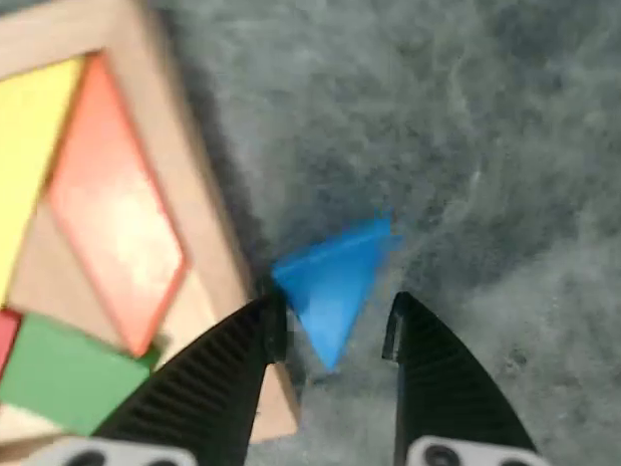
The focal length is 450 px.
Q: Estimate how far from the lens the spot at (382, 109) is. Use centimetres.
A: around 10.4 centimetres
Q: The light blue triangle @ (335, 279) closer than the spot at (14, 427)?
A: yes
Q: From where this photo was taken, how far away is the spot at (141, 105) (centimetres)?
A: around 9.6 centimetres
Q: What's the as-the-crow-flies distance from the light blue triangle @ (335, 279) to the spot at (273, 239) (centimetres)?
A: around 2.0 centimetres
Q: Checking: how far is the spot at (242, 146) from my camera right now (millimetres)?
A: around 110 millimetres
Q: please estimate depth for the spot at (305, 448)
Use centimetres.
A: around 14.9 centimetres
